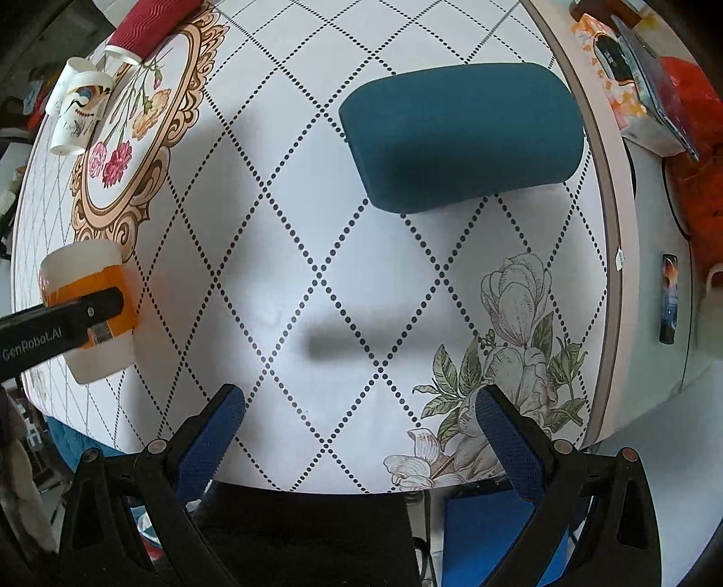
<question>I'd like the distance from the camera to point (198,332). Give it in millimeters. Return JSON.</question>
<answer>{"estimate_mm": 170}</answer>
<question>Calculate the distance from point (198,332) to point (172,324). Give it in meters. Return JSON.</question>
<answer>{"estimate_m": 0.026}</answer>
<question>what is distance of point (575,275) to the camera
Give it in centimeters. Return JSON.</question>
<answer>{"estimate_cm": 15.6}</answer>
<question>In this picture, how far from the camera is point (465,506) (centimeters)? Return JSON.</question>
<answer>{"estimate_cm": 48.7}</answer>
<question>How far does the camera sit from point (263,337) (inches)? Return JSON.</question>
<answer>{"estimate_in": 6.6}</answer>
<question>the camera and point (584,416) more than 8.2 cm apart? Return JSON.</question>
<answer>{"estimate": true}</answer>
